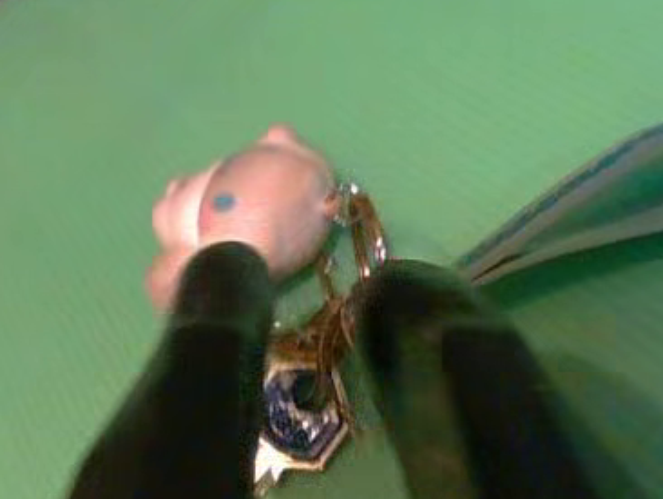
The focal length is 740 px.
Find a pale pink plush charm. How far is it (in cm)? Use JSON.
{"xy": [265, 198], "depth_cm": 13.6}
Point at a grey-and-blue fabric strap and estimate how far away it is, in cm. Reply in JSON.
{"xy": [531, 236], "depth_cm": 12.4}
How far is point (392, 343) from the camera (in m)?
0.089
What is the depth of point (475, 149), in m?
0.148
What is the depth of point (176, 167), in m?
0.191
